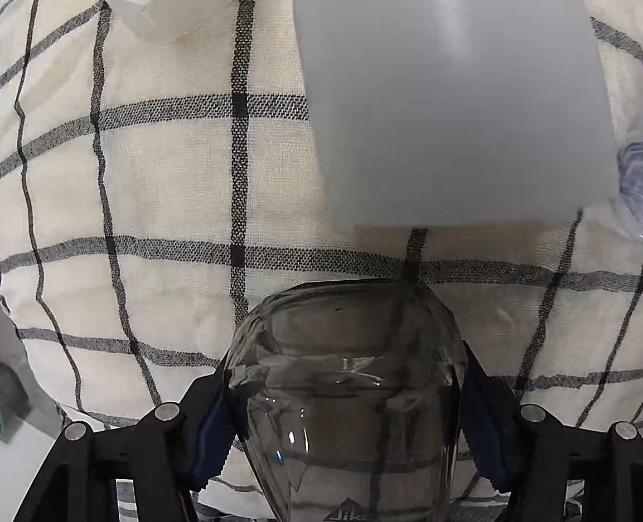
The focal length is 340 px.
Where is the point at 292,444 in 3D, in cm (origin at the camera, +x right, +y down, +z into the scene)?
(-0.9, 5.1, 8.6)

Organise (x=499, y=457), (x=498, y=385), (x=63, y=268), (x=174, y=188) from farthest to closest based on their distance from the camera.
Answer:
(x=63, y=268)
(x=174, y=188)
(x=498, y=385)
(x=499, y=457)

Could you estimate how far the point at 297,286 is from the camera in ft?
0.407

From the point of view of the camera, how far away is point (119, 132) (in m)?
0.109

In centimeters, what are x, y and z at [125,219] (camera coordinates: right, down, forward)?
(-8.0, -1.7, 12.2)

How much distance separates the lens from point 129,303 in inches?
5.37

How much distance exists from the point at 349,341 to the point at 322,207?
0.149 ft

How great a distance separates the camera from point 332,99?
9.8cm

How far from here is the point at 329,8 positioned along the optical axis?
0.087m

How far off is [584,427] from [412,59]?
209 mm

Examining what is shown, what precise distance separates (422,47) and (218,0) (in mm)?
72

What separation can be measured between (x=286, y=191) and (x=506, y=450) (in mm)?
100

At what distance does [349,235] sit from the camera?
0.115 metres

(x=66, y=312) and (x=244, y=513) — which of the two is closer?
(x=66, y=312)

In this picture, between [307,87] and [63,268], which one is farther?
[63,268]

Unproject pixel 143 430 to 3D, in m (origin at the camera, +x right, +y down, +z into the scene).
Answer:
(-0.045, 0.042, 0.069)

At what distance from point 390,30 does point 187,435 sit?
128mm

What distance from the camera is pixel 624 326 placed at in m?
0.113

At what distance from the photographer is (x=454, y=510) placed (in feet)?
0.562

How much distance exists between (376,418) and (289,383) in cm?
2.4

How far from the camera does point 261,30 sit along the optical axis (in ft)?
0.306

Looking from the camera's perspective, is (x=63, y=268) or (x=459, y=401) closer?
(x=459, y=401)

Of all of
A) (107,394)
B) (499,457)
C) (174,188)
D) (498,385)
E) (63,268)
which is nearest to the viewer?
(499,457)
